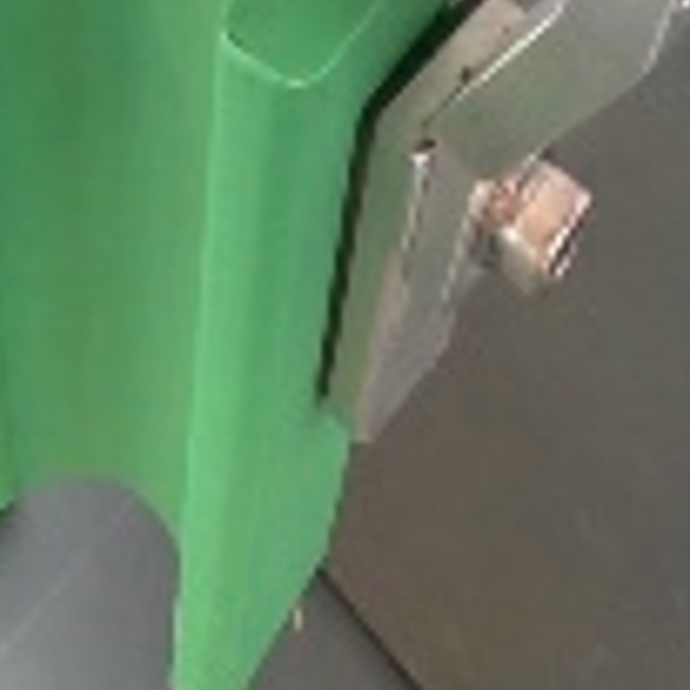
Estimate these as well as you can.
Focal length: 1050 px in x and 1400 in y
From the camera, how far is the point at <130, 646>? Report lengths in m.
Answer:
About 0.362 metres
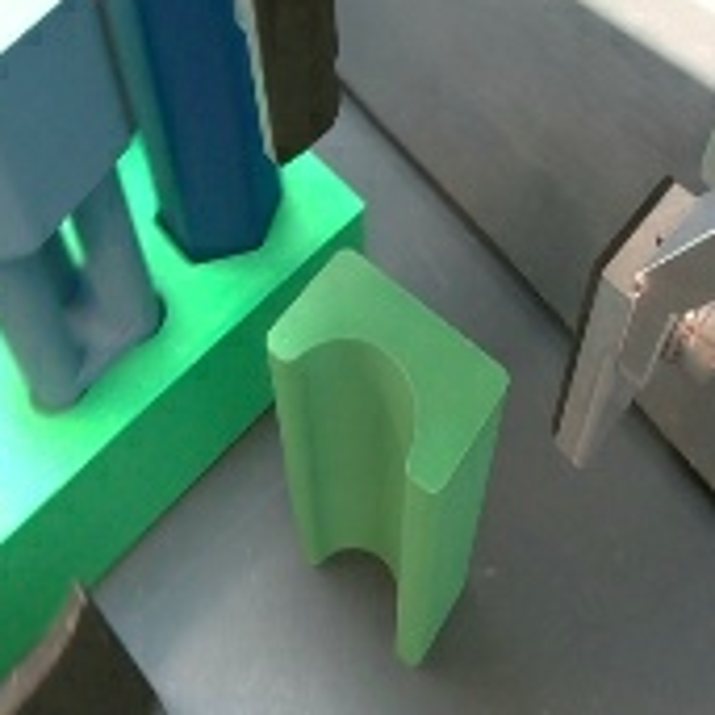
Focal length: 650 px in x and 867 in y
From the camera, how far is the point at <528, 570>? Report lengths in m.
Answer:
About 0.251 metres
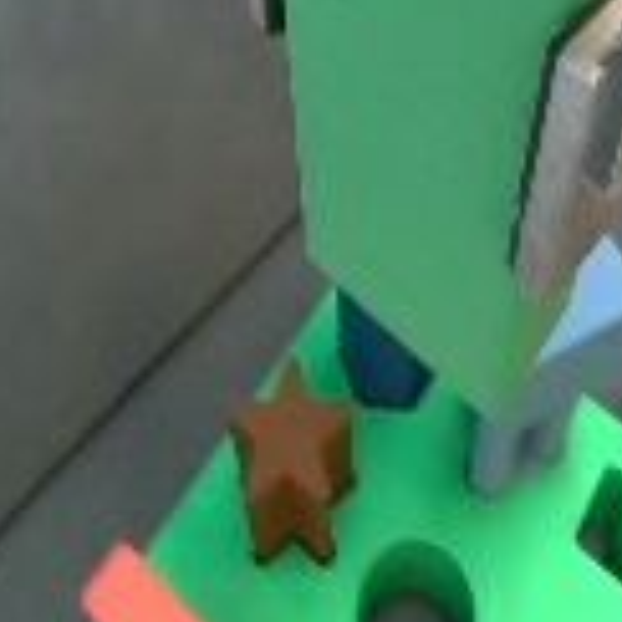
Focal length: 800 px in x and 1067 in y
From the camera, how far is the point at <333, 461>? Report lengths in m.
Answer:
About 0.353 metres
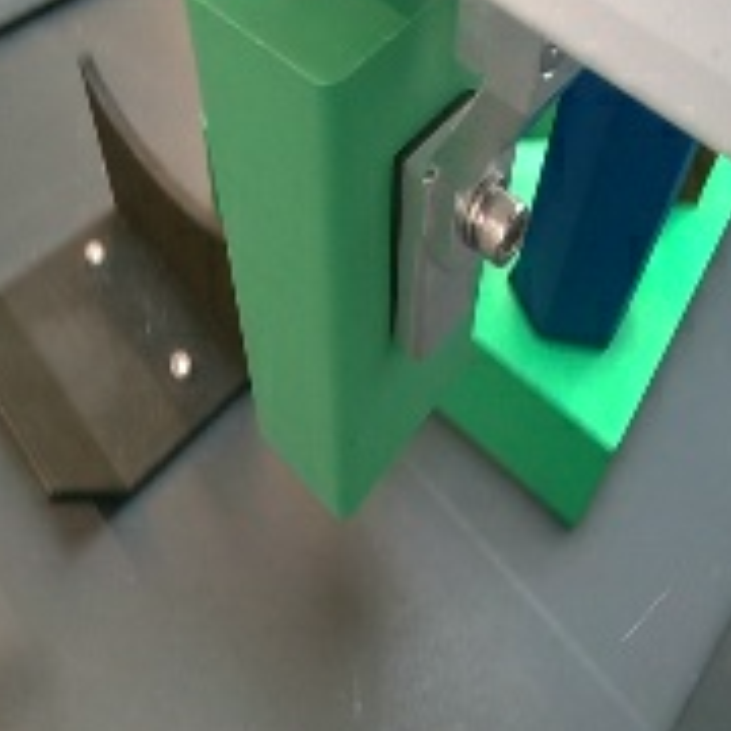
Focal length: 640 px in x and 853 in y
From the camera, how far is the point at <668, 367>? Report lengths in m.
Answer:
About 0.327 metres
